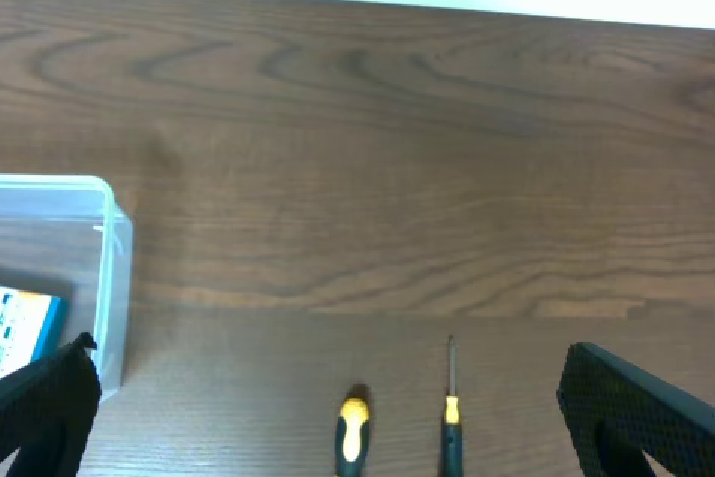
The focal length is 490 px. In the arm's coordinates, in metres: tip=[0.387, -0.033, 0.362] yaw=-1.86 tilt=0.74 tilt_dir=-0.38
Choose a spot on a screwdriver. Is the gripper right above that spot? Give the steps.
Screwdriver: at (453, 422)
Where the gripper would land: (294, 364)
Error right in the image ≈ 0.144 m
Error up in the image ≈ -0.050 m
Image right, in the arm's axes = (cos(yaw), sin(yaw)) = (cos(-1.86), sin(-1.86)) = (-0.285, -0.958)
Image up, in the arm's axes = (-sin(yaw), cos(yaw)) = (0.958, -0.285)
Move = error right × image right + error up × image up = 0.144 × (-0.285, -0.958) + (-0.050) × (0.958, -0.285) = (-0.089, -0.124) m
Goal = tip + move = (0.387, -0.033) + (-0.089, -0.124) = (0.298, -0.157) m
Length of the move = √((-0.089)² + (-0.124)²) = 0.153 m
Lined up (within 0.02 m)? 0.153 ≥ 0.02, so no
